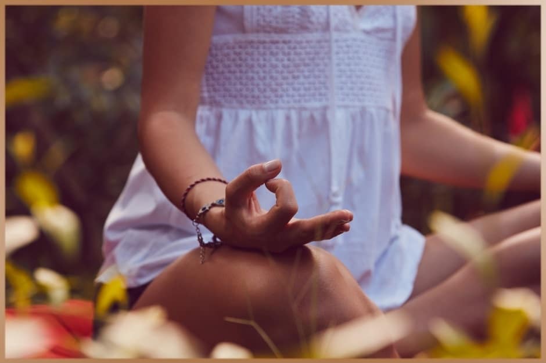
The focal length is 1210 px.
| deeper of the beaded bracelet near (198, 231) and the woman | woman |
| the white blouse depth (from camera) (m) | 1.70 |
| 3D dist the beaded bracelet near (198, 231) to the woman near (324, 165) (m) | 0.31 |
| closer: the point at (223, 79) or the point at (287, 195) | point at (287, 195) |
| est. distance the white blouse near (301, 126) to the point at (366, 271) (m) | 0.23 |
| the point at (367, 133) distance to camera (m) | 1.74 |
